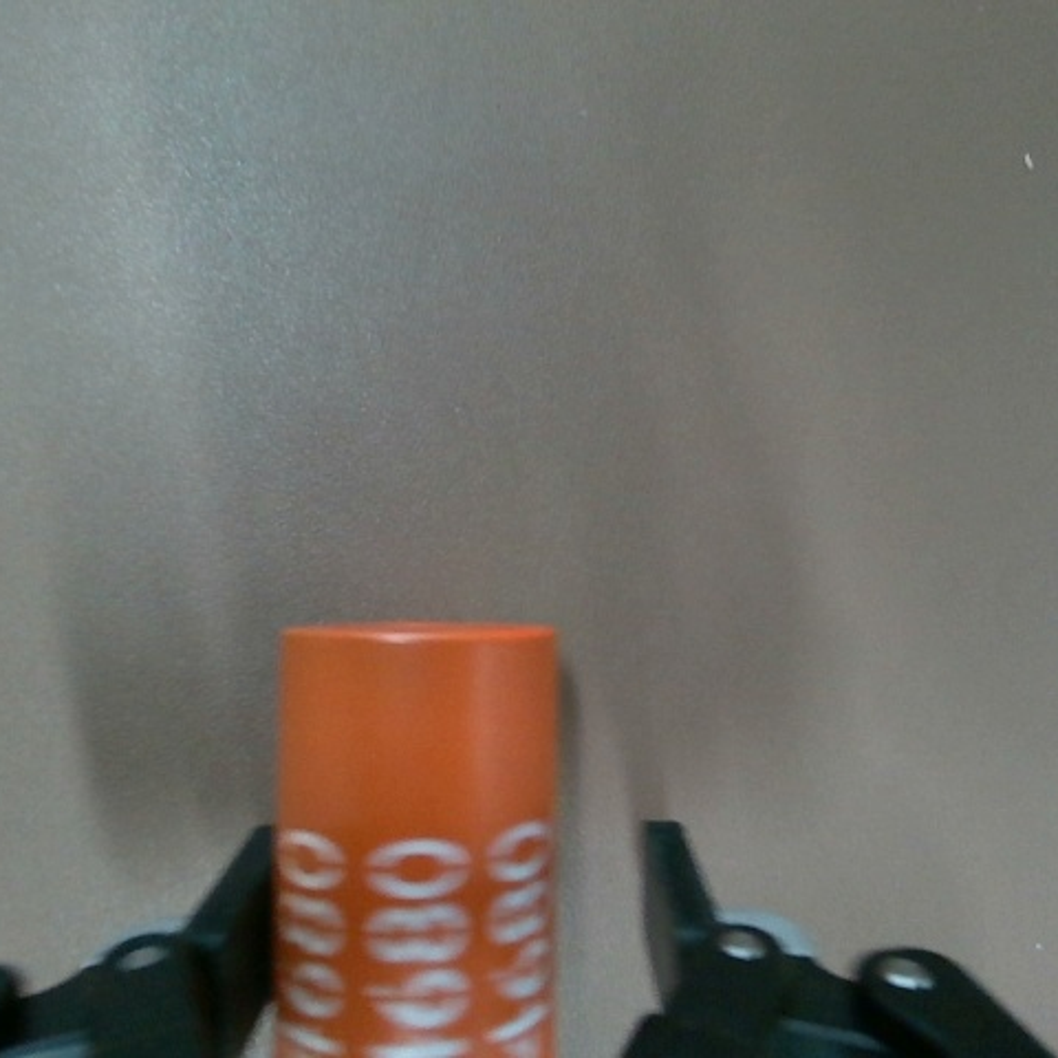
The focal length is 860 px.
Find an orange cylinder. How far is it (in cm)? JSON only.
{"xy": [417, 748], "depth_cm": 11.6}
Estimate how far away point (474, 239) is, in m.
0.17
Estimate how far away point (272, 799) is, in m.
0.16
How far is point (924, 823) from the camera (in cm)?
16.9
